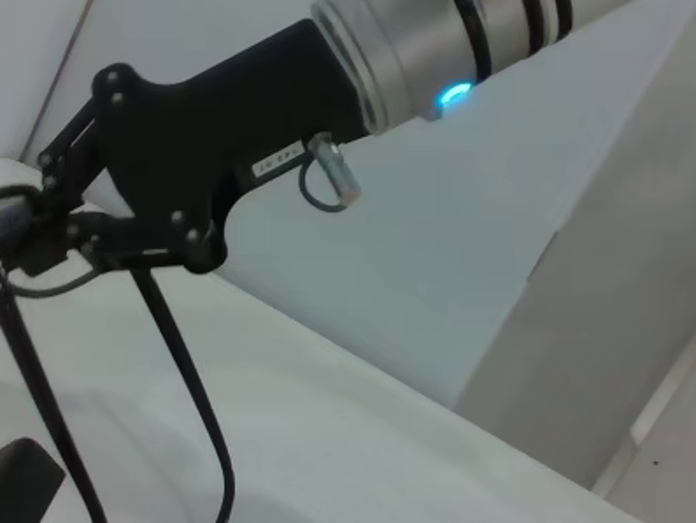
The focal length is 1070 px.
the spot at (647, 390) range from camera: 1831 mm.
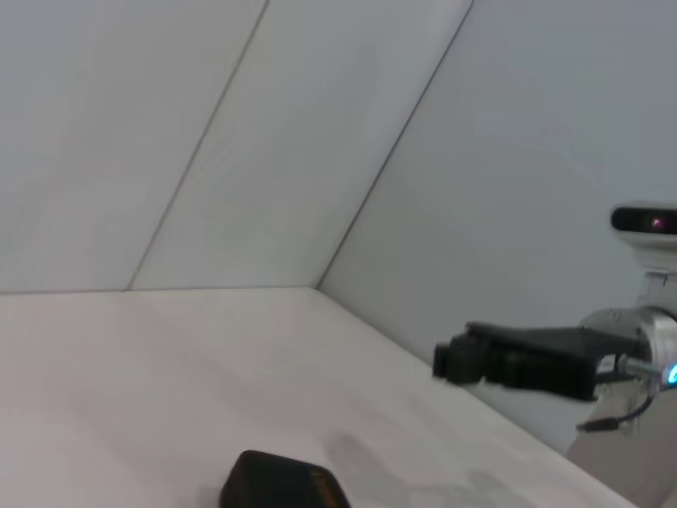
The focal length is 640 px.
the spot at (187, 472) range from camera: 392 mm.
